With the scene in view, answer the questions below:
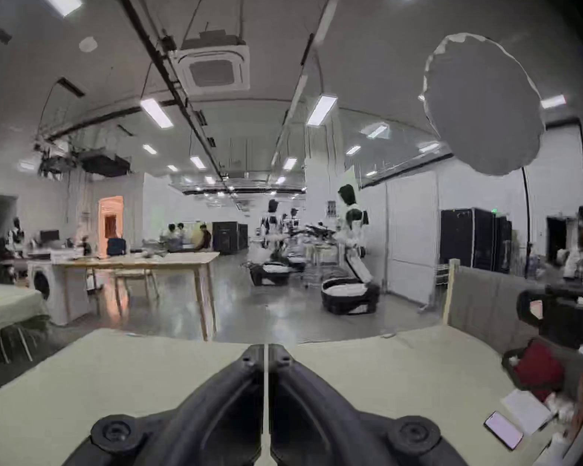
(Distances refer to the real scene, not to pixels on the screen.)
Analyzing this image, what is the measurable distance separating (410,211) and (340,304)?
5.493 feet

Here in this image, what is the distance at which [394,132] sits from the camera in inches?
286.04

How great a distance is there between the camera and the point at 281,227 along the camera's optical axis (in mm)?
3838

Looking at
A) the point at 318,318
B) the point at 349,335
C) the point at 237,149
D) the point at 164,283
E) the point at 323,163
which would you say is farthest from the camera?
the point at 237,149

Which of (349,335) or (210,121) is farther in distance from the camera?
(210,121)

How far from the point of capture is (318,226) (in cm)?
228.2

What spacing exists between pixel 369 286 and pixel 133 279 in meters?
3.04

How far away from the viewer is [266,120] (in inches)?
270.63

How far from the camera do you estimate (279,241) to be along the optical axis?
12.405 ft

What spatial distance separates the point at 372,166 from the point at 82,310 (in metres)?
9.76

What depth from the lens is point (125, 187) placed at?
5387 mm

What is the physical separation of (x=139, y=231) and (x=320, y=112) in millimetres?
6039

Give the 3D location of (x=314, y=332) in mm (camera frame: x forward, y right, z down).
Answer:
(1933, 251, 977)

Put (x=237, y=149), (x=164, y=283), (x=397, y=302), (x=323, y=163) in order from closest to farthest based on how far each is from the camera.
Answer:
(x=397, y=302), (x=164, y=283), (x=323, y=163), (x=237, y=149)

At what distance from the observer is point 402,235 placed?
291.5 centimetres

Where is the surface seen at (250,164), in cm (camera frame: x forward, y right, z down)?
(879.2, -169.4, -299.7)

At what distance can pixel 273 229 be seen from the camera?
12.054ft

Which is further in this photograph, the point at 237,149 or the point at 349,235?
the point at 237,149

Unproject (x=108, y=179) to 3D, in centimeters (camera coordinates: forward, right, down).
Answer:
(527.1, -614.3, -206.7)

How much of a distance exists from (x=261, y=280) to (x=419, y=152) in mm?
8423

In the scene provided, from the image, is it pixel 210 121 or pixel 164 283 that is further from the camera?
pixel 210 121

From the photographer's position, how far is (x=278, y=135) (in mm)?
7754

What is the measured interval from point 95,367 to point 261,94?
22.242 ft
